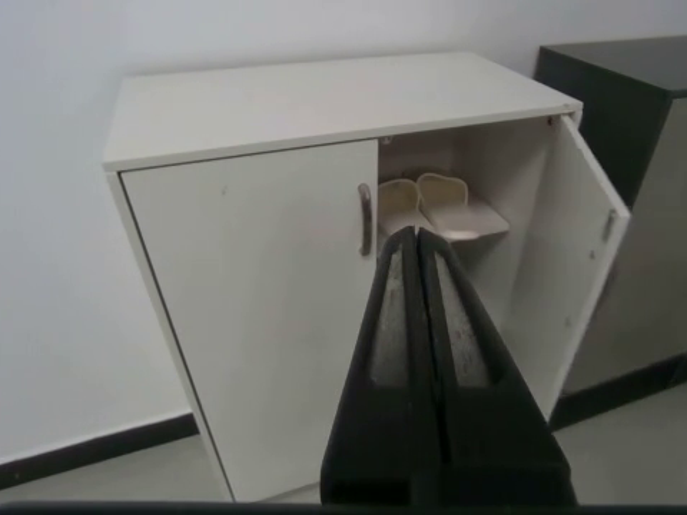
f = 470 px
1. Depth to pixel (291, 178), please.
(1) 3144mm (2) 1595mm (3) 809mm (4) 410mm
4
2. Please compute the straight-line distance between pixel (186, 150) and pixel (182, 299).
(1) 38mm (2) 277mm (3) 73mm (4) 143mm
4
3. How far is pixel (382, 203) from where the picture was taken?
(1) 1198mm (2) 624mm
2
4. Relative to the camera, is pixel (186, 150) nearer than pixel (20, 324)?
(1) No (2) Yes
2
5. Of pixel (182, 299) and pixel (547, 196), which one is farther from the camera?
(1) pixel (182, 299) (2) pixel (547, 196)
2
